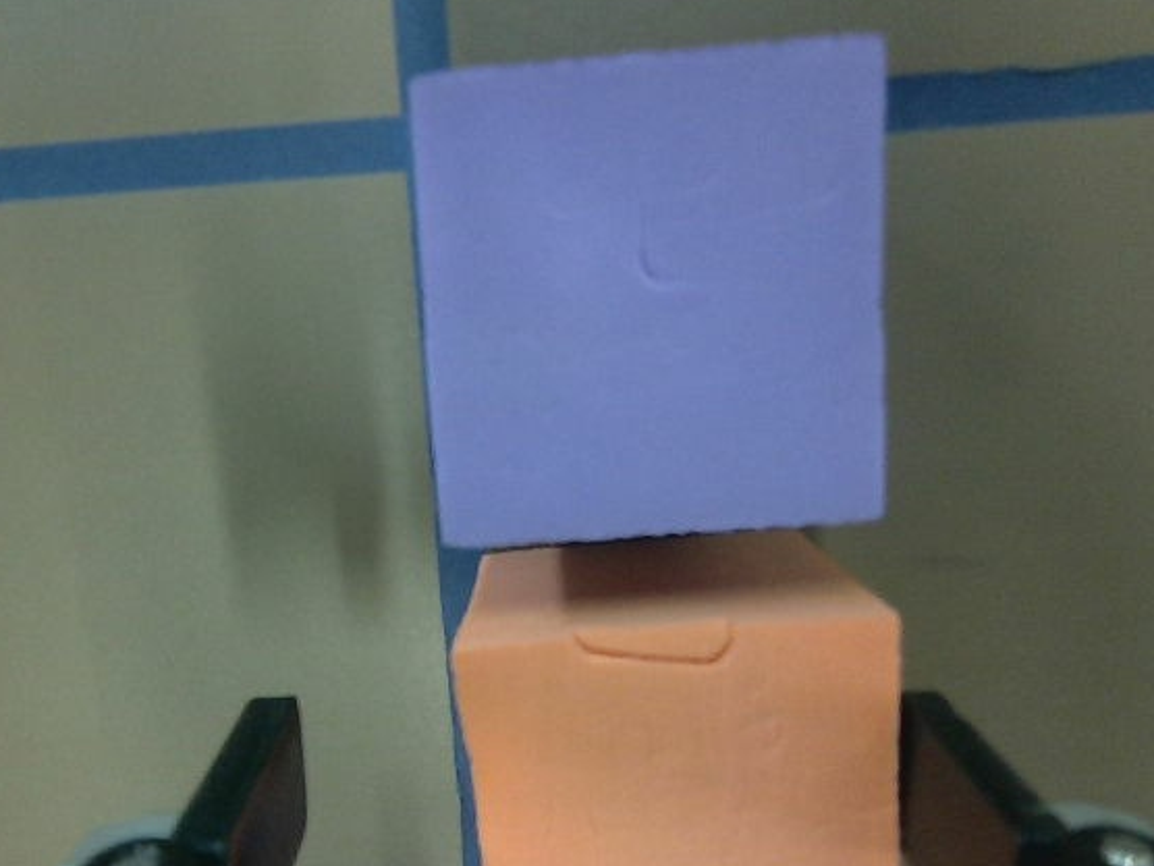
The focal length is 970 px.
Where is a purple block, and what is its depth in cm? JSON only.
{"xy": [652, 225], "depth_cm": 12.5}
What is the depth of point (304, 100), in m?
0.18
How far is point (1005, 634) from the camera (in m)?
0.19
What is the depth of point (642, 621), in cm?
13.4
